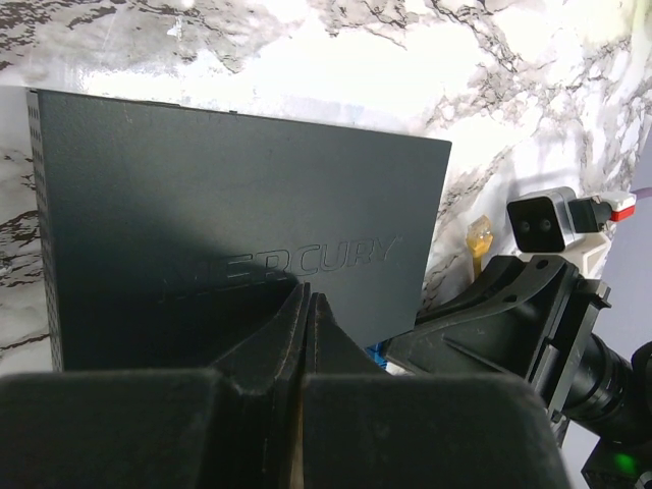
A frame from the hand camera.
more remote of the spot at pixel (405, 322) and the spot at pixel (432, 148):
spot at pixel (405, 322)
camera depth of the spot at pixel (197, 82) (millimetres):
128
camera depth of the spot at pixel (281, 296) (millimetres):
146
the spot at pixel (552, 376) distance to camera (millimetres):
223
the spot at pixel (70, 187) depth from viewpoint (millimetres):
94
